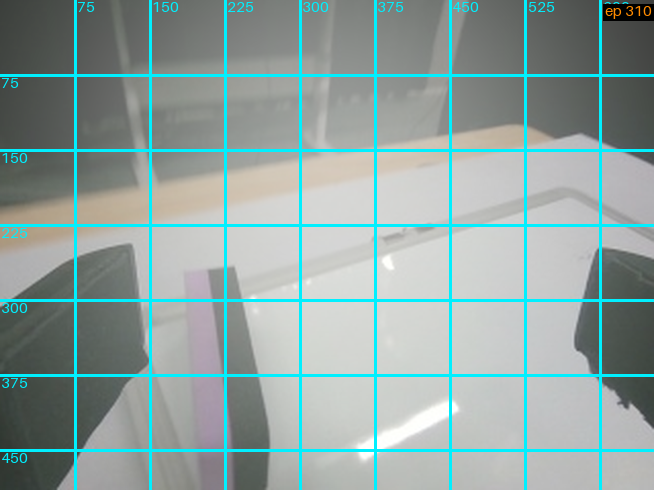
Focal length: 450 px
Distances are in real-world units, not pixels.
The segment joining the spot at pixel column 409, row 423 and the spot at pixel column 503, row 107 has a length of 1254 mm.
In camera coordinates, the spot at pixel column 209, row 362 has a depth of 191 mm.
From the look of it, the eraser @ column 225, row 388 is 181 mm from the camera.
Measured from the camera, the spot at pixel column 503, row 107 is 1288 mm away.
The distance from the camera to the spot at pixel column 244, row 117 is 2181 mm.
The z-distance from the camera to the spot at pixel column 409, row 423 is 232 mm.
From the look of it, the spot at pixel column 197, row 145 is 1905 mm from the camera.
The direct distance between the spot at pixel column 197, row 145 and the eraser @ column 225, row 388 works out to 1865 mm.
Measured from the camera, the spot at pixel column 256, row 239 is 363 mm away.
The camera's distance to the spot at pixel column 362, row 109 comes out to 2426 mm.
